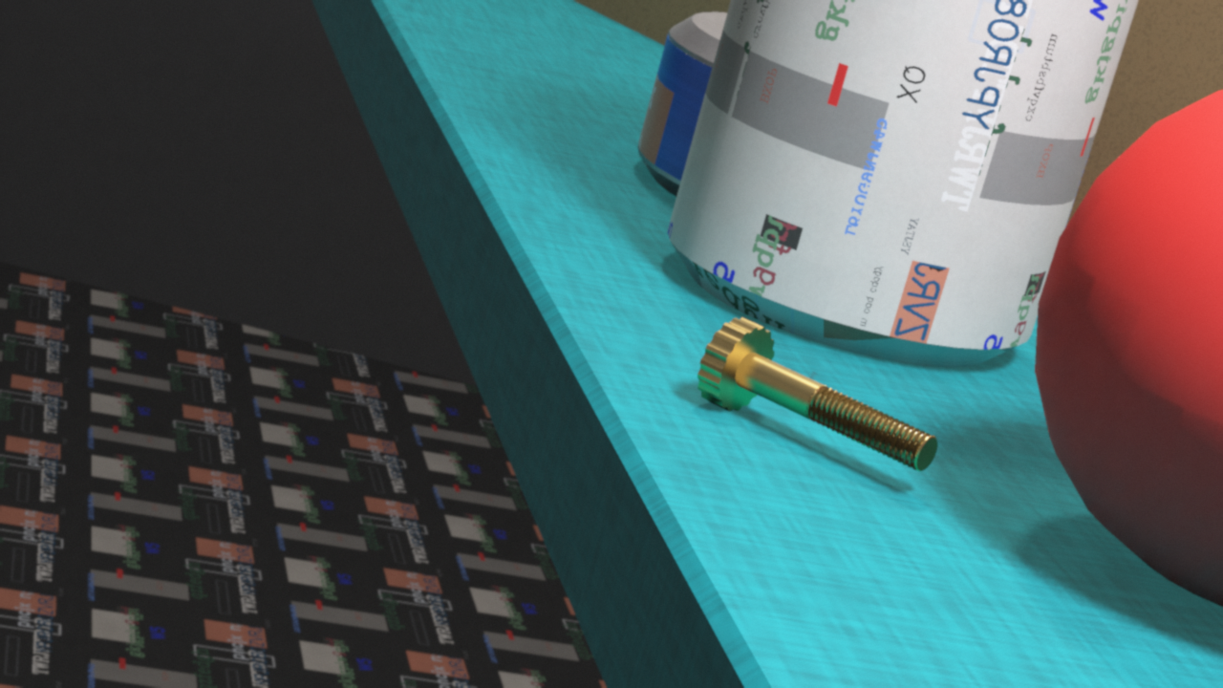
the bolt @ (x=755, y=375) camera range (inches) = 15.3
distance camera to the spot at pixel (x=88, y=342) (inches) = 124.3
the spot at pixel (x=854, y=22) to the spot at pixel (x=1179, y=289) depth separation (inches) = 3.8
